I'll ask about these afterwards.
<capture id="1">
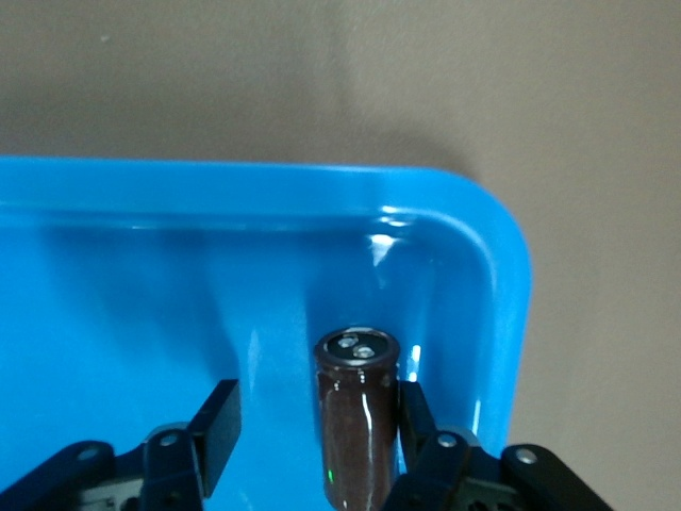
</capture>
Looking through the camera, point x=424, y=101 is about 13.8 cm away.
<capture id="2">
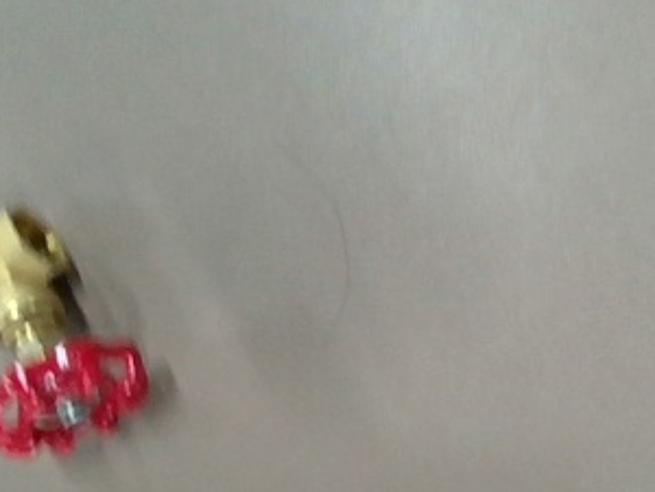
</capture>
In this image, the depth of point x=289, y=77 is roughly 28.2 cm.
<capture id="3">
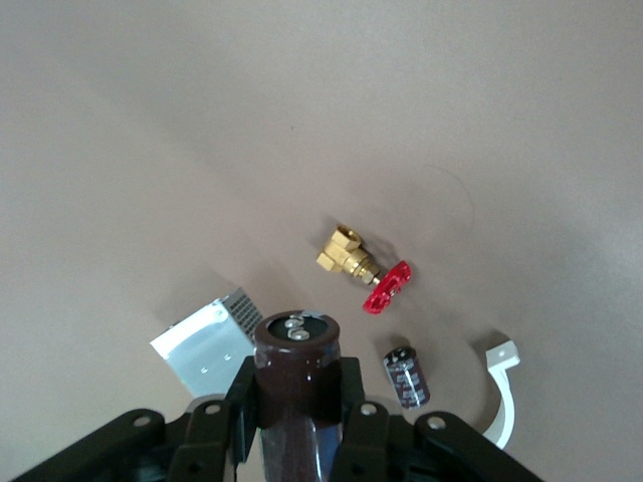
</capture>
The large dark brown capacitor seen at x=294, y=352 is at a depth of 12.9 cm.
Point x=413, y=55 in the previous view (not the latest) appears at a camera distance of 27.3 cm.
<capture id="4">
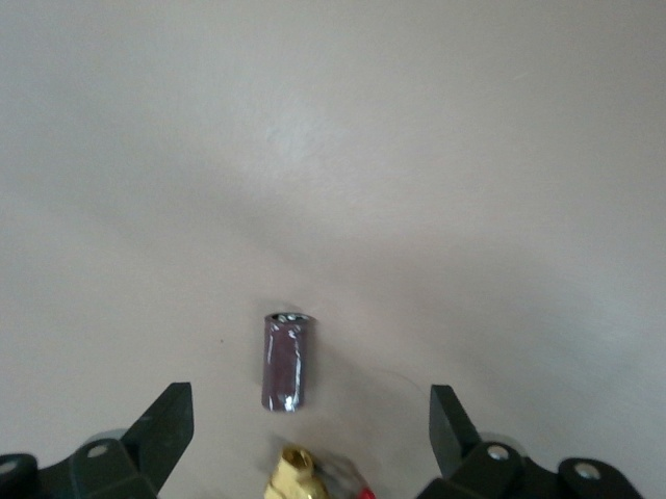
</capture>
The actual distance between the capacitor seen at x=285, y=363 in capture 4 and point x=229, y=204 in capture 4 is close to 11.7 cm.
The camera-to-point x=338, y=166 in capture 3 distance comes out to 32.0 cm.
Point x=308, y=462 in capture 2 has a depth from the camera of 27.4 cm.
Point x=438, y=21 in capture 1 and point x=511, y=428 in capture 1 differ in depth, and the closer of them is point x=438, y=21 in capture 1.
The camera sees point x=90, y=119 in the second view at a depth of 29.8 cm.
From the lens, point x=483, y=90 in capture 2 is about 26.7 cm away.
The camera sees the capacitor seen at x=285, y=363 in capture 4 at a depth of 26.6 cm.
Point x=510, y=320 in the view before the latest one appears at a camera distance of 32.4 cm.
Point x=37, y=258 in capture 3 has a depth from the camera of 43.3 cm.
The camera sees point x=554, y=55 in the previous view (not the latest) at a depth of 26.2 cm.
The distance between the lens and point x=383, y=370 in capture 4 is 27.8 cm.
